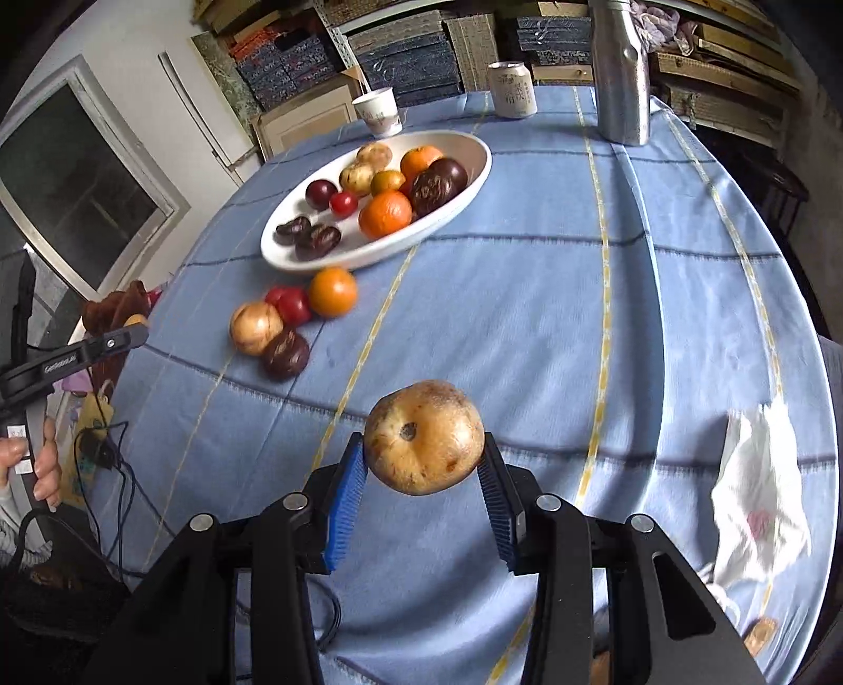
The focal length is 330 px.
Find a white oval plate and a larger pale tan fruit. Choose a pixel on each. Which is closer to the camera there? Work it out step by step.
White oval plate: at (379, 251), depth ≈ 23.2 cm
Larger pale tan fruit: at (422, 433), depth ≈ 10.6 cm
Comparison: 10.6 < 23.2
Closer: larger pale tan fruit
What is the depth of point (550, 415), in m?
0.164
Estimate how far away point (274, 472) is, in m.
0.199
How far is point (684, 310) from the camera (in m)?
0.163
